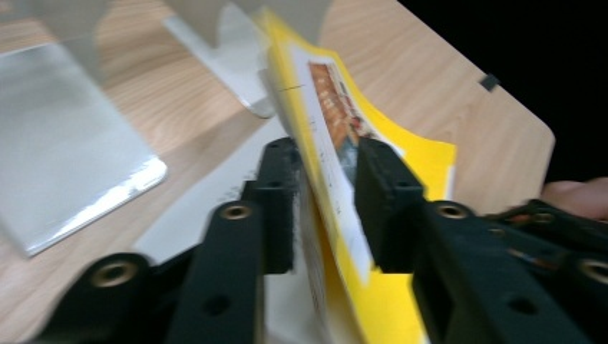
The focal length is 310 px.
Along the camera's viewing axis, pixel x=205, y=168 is 218 millimeters out.
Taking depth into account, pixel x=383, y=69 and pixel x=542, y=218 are 260 millimeters apart.
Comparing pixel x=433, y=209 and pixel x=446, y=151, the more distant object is pixel x=446, y=151.
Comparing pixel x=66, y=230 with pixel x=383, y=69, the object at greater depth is pixel x=383, y=69.
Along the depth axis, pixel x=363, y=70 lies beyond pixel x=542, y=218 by 199 millimeters.
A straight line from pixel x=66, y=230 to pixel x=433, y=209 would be 187 millimeters long.
